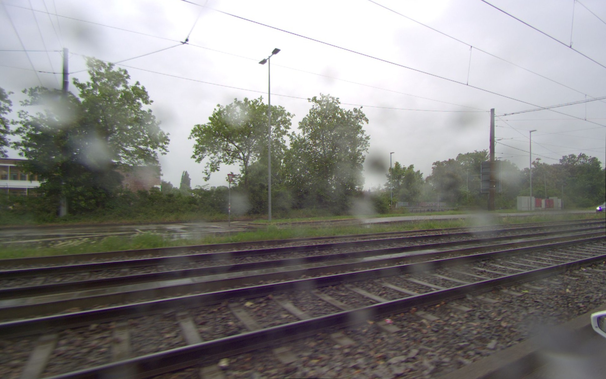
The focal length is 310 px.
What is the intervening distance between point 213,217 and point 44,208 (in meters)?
11.5

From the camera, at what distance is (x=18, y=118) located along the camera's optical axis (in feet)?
75.8

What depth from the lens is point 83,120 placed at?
69.8 ft

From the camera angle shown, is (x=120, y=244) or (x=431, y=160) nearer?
(x=120, y=244)

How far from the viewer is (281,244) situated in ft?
30.3

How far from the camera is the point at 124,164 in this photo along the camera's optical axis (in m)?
24.2

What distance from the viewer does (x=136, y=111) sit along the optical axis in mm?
25706

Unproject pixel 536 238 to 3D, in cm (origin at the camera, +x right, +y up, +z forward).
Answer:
(782, -151, 1051)

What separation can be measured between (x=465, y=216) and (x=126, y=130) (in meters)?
26.2

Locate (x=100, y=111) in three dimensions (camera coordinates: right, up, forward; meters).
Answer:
(-14.22, 5.36, 21.62)

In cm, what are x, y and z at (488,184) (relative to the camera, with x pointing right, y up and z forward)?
(2053, 78, 3485)

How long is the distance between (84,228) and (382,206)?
110 ft

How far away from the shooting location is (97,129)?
70.2 feet

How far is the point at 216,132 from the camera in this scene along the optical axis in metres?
27.9

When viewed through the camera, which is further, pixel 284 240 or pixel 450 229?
pixel 450 229

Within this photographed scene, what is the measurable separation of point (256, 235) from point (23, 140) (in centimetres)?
2099

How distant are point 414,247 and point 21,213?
24.9 m

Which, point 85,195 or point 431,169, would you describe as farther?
point 431,169

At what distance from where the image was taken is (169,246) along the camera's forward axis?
8082 millimetres

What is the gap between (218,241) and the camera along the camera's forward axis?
28.6 ft

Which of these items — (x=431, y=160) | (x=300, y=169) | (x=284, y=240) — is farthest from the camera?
(x=431, y=160)

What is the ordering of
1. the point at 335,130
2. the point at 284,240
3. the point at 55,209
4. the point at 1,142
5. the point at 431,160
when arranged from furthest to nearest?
the point at 431,160 > the point at 335,130 > the point at 55,209 > the point at 1,142 > the point at 284,240

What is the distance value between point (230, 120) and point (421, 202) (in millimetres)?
38719
